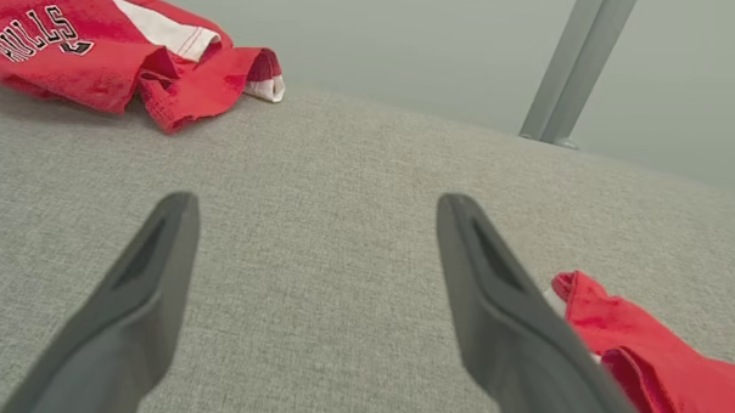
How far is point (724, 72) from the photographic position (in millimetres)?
717

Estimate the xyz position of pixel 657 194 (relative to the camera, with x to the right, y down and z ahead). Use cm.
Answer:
(21.6, -0.9, 47.3)

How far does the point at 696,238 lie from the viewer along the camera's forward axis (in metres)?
0.42

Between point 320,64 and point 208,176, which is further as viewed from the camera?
point 320,64

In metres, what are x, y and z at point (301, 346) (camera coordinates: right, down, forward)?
(-0.027, 0.058, 0.248)

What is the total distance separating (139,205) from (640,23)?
610 millimetres

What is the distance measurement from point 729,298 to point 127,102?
0.37 m

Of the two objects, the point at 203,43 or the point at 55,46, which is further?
the point at 203,43

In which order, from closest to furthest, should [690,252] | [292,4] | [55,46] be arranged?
[55,46]
[690,252]
[292,4]

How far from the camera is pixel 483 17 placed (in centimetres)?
67.9

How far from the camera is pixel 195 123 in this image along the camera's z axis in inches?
14.58

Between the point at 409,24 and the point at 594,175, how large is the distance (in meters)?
0.31

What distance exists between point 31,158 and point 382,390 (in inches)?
8.54

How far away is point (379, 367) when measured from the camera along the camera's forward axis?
25.2cm

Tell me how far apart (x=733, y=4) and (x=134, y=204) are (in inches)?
26.63

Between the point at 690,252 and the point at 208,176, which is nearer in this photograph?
the point at 208,176

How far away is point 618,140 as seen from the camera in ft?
2.52

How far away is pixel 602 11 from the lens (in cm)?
67.3

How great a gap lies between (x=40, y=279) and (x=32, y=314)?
0.73 inches

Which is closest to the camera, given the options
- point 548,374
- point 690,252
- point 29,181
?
point 548,374

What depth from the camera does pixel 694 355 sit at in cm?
29.9

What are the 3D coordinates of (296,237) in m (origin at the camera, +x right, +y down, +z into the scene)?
(-0.036, 0.016, 0.302)

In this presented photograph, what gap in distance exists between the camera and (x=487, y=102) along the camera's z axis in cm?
73.6
